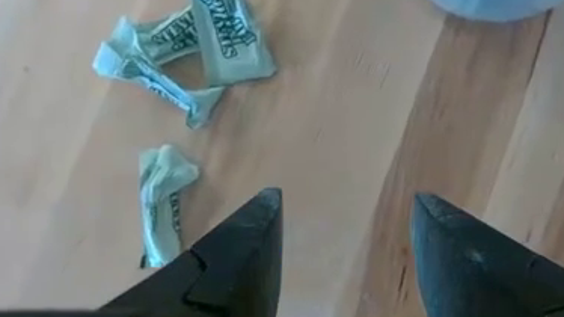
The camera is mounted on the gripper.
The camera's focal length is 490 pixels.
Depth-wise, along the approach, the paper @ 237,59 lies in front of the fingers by 12 centimetres.
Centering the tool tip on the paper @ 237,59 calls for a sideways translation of 4 centimetres to the left.
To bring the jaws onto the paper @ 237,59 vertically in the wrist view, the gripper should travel 1 centimetre up.
